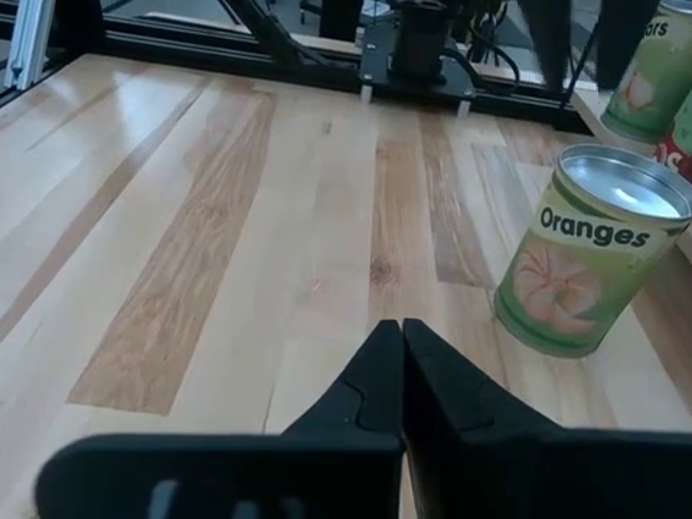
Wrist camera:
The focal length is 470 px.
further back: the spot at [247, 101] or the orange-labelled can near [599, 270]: spot at [247, 101]
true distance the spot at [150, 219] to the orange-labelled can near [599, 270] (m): 0.272
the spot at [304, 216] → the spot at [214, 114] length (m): 0.178
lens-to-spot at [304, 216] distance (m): 0.340
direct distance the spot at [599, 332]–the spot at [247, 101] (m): 0.380
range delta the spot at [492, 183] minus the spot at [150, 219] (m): 0.096
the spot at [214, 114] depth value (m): 0.446
